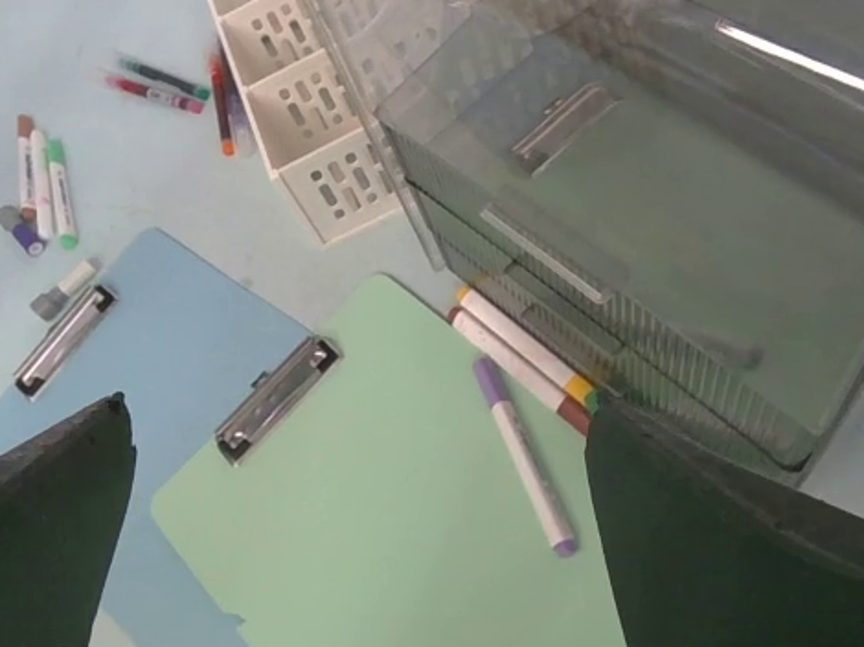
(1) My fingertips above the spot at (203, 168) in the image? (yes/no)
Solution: No.
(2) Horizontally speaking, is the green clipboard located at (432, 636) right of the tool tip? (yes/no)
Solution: Yes.
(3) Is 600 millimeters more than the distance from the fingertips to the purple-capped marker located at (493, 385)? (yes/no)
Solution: Yes.
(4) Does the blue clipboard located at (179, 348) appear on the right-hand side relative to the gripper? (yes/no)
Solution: No.
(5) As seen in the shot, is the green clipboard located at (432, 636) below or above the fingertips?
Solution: Below.
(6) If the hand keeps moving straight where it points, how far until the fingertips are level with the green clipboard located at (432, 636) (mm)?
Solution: 53 millimeters.
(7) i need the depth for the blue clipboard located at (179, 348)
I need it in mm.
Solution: 563 millimeters.
